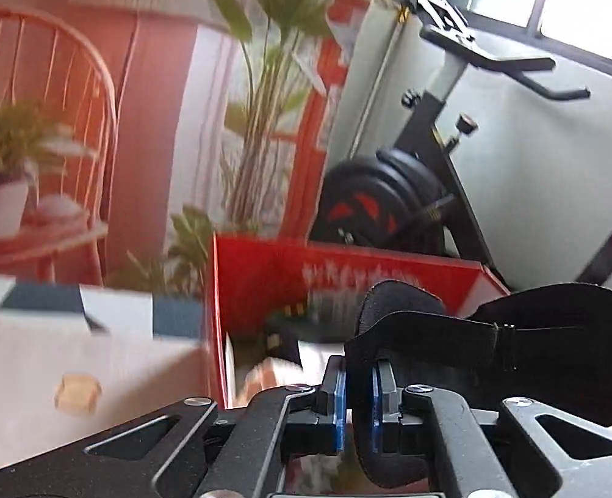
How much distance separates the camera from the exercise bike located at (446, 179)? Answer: 112.4 centimeters.
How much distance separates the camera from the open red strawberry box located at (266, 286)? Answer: 46.2 centimeters.
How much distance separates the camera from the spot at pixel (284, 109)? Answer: 88.8 centimeters.
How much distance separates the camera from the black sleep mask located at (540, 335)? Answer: 22.0 centimeters.
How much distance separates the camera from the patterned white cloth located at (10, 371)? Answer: 36.7 centimeters.
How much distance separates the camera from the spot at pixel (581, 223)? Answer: 111.2 centimeters.
